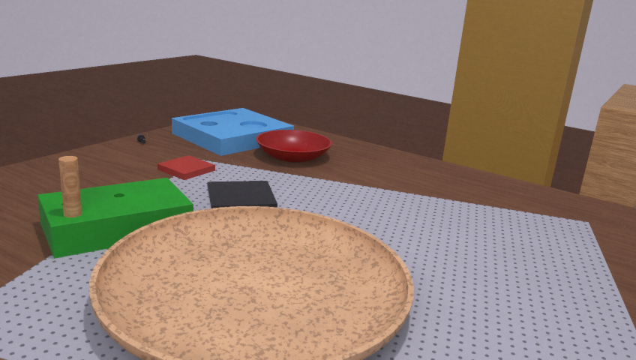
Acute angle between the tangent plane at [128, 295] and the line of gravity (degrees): 70
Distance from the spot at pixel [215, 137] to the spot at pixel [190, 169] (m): 0.102
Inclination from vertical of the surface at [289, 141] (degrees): 50
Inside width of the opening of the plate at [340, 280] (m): 0.254
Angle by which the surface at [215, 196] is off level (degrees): 0
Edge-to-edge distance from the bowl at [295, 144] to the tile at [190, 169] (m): 0.078
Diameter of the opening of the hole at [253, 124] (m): 0.043
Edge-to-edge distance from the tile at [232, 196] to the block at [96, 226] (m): 0.039
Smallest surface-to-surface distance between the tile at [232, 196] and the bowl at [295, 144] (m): 0.069
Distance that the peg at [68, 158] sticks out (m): 0.055
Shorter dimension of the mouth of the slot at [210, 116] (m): 0.029
